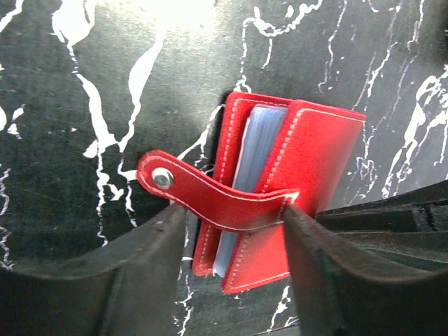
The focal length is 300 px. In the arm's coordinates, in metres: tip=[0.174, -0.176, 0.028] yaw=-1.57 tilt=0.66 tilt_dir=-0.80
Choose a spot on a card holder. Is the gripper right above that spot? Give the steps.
Card holder: at (320, 129)
Spot straight below the gripper: (233, 206)
Gap right in the picture ≈ 0.035 m
Gap up in the picture ≈ 0.039 m
Picture right, in the arm's axes = (cos(yaw), sin(yaw)) = (cos(-1.57), sin(-1.57)) = (0.001, -1.000)
Picture up, in the arm's axes = (-sin(yaw), cos(yaw)) = (1.000, 0.001)
Move = gap right × picture right + gap up × picture up = 0.035 × (0.001, -1.000) + 0.039 × (1.000, 0.001) = (0.039, -0.035) m
Goal = tip + move = (0.174, -0.176) + (0.039, -0.035) = (0.213, -0.211) m
Distance to move = √(0.039² + (-0.035)²) = 0.052 m
Lined up (within 0.02 m)? 0.052 ≥ 0.02, so no
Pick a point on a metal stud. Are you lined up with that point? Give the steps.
Metal stud: at (162, 175)
Spot straight below the gripper: (233, 206)
Gap right in the picture ≈ -0.032 m
Gap up in the picture ≈ 0.022 m
Picture right, in the arm's axes = (cos(yaw), sin(yaw)) = (cos(-1.57), sin(-1.57)) = (0.001, -1.000)
Picture up, in the arm's axes = (-sin(yaw), cos(yaw)) = (1.000, 0.001)
Move = gap right × picture right + gap up × picture up = -0.032 × (0.001, -1.000) + 0.022 × (1.000, 0.001) = (0.022, 0.032) m
Goal = tip + move = (0.174, -0.176) + (0.022, 0.032) = (0.196, -0.144) m
Distance to move = √(0.022² + 0.032²) = 0.039 m
Lined up (within 0.02 m)? 0.039 ≥ 0.02, so no
